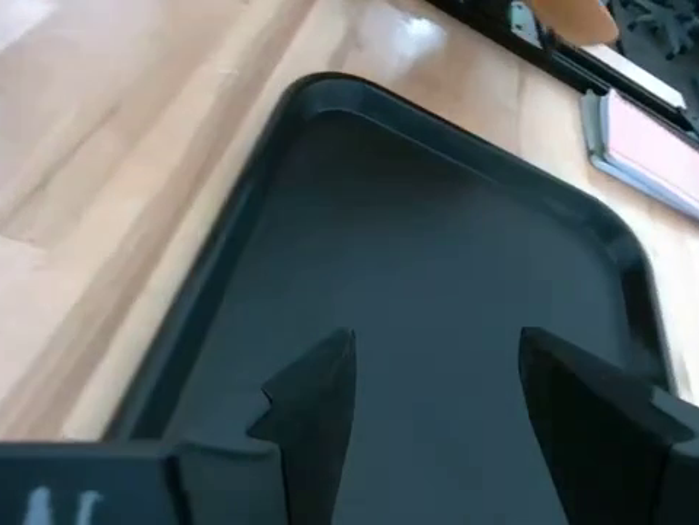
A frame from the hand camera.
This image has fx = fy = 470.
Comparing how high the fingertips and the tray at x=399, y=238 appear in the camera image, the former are lower.
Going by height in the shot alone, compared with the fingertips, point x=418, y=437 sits lower.
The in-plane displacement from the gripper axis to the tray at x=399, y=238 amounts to 6mm to the left and 47mm down.
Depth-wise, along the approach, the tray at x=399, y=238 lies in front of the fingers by 232mm.
